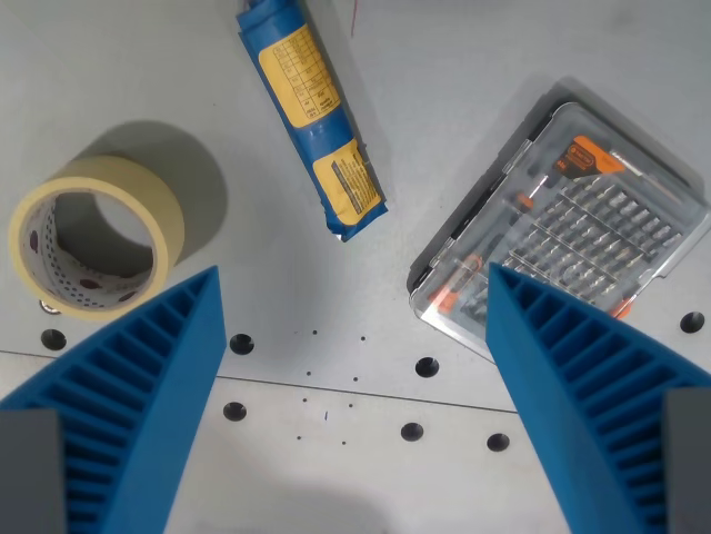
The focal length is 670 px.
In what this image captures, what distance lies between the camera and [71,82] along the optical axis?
417mm

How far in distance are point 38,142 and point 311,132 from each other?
0.586 feet

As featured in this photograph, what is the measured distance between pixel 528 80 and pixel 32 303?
370mm

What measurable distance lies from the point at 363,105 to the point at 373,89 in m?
0.011

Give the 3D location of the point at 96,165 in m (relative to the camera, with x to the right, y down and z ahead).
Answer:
(-0.161, -0.067, 0.415)

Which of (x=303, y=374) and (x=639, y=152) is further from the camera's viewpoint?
(x=303, y=374)

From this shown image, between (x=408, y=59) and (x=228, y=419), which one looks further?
(x=228, y=419)

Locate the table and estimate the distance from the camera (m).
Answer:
(467, 67), 0.417 m

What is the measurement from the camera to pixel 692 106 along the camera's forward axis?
0.428 m

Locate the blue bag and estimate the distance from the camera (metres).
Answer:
(310, 112), 0.398 metres

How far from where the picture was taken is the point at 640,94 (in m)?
0.425

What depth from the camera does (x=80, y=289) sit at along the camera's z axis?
0.443 m

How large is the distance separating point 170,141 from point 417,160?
0.525ft

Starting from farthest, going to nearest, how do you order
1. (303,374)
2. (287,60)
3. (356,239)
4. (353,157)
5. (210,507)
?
(210,507) → (303,374) → (356,239) → (353,157) → (287,60)

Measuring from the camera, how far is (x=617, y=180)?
1.399ft

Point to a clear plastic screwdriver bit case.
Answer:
(567, 228)

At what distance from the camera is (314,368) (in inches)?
19.95

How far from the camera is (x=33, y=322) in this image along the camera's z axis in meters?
0.488

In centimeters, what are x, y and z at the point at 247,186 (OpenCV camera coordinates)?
(-7.4, -5.9, 44.7)

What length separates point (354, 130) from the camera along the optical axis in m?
0.433
